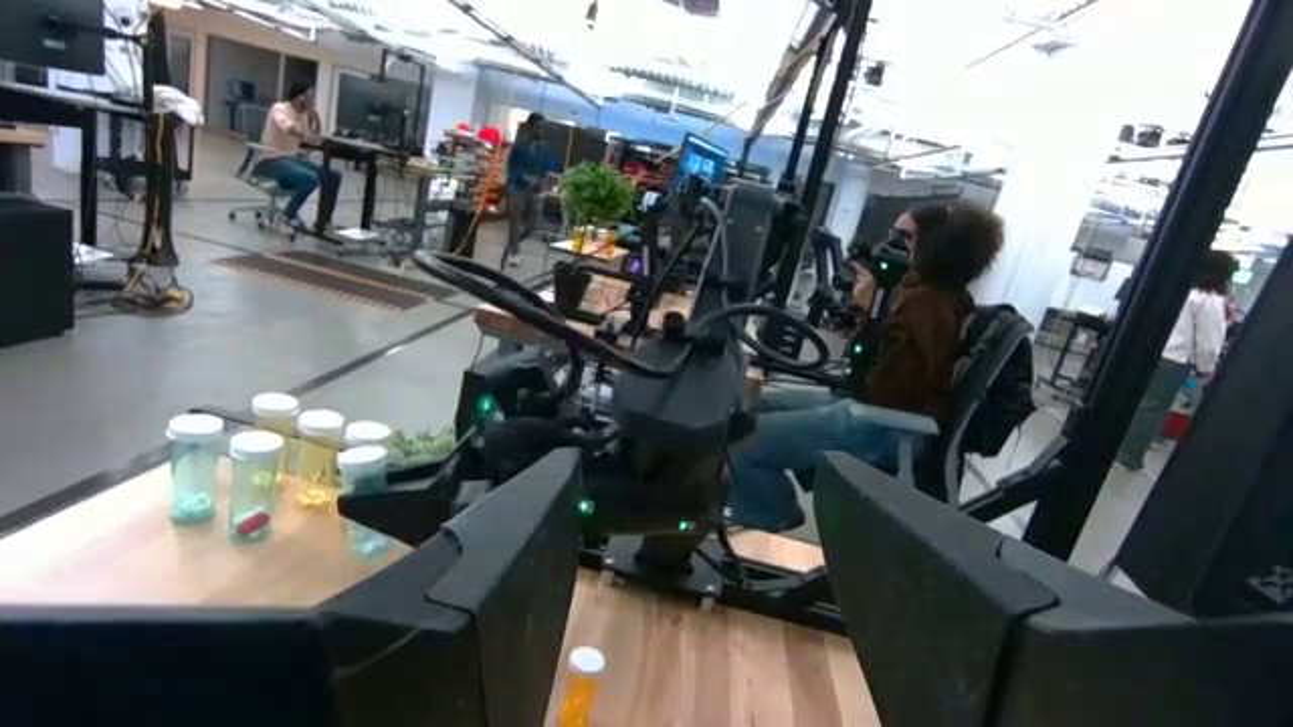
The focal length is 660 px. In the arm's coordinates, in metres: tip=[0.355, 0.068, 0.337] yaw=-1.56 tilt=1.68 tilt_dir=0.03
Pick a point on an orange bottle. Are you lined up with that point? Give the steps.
Orange bottle: at (582, 689)
Going straight down, the gripper lands: below the image
Offset right in the image ≈ 0.004 m
Offset up in the image ≈ 0.299 m
Image right, in the arm's axes = (cos(yaw), sin(yaw)) = (cos(-1.56), sin(-1.56)) = (0.011, -1.000)
Image up, in the arm's axes = (-sin(yaw), cos(yaw)) = (1.000, 0.011)
Move = offset right × image right + offset up × image up = 0.004 × (0.011, -1.000) + 0.299 × (1.000, 0.011) = (0.299, -0.001) m
Goal = tip + move = (0.355, 0.068) + (0.299, -0.001) = (0.654, 0.067) m
Length of the move = √(0.299² + (-0.001)²) = 0.299 m
Lined up (within 0.02 m)? 0.299 ≥ 0.02, so no
